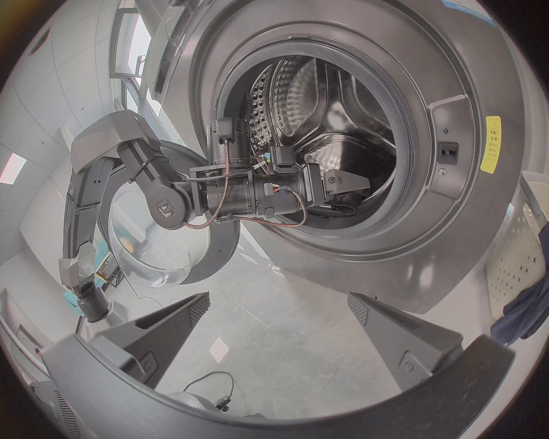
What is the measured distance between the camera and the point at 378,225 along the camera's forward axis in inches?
7.66

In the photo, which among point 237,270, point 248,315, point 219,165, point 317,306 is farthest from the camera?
point 237,270

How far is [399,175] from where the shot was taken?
0.130 m

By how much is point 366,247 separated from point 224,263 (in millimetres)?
392

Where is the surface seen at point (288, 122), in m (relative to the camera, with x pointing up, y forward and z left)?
(0.330, 0.451, -0.048)

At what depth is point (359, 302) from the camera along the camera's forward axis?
0.077 metres

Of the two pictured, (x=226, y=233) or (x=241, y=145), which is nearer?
(x=241, y=145)

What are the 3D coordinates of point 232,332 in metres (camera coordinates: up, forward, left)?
(-0.467, 0.505, 0.174)

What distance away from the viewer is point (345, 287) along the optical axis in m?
0.403

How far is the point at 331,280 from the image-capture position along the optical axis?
0.423 meters

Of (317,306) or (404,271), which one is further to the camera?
(317,306)

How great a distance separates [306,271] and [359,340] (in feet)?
0.926

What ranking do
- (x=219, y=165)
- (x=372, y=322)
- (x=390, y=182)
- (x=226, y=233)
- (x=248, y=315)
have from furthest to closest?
1. (x=248, y=315)
2. (x=226, y=233)
3. (x=390, y=182)
4. (x=219, y=165)
5. (x=372, y=322)

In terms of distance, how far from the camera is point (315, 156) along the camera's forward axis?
1.636ft

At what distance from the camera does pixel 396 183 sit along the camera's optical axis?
13.8 centimetres

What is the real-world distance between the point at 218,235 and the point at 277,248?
194 millimetres

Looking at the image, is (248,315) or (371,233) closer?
(371,233)

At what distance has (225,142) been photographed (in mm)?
162

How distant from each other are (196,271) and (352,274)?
45.5cm

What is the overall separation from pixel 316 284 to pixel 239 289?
0.369 metres

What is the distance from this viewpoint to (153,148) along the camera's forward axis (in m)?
0.151

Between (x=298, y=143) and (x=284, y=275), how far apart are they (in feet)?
1.768

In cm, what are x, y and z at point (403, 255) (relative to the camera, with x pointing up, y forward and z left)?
(-5.9, 19.0, -20.9)
